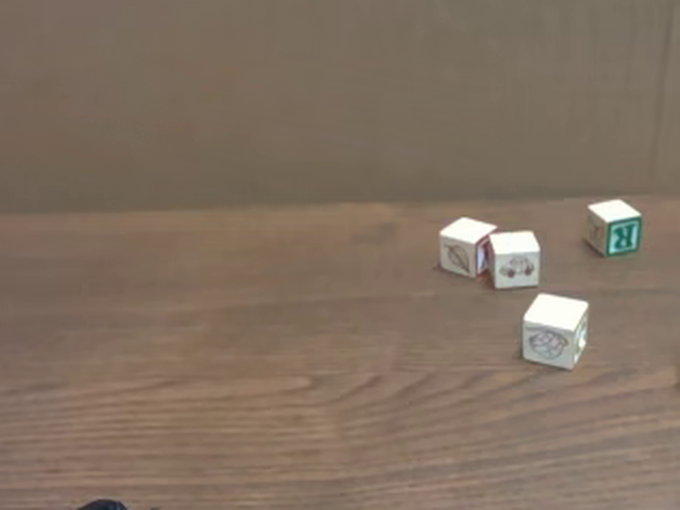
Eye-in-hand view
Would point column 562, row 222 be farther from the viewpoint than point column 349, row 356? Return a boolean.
True

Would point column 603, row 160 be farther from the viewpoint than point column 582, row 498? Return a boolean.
True

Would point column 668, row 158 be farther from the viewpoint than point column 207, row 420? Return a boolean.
True

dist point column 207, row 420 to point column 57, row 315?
176 millimeters.

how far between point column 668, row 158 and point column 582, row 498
381 millimeters.

